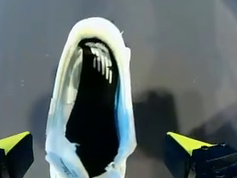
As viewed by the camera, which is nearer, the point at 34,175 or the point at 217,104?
the point at 34,175

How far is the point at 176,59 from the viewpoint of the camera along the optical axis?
28.3 cm

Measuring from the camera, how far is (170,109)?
11.18 inches

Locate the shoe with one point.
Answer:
(92, 114)

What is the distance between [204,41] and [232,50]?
0.065m

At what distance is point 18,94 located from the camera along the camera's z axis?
0.259 metres

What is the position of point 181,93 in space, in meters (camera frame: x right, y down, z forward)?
(0.099, 0.009, 0.285)

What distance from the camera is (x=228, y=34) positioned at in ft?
0.965

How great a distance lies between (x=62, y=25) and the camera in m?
0.264

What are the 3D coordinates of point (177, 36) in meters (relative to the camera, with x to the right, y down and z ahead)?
(0.097, -0.082, 0.283)

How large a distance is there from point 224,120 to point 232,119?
23mm

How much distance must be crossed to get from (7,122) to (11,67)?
9.1cm

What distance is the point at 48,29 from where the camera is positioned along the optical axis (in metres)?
0.262

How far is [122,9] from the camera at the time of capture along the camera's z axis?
27.3cm

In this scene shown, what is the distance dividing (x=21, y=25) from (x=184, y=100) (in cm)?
28.8

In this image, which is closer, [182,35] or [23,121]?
[23,121]

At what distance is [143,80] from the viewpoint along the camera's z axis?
27.8cm
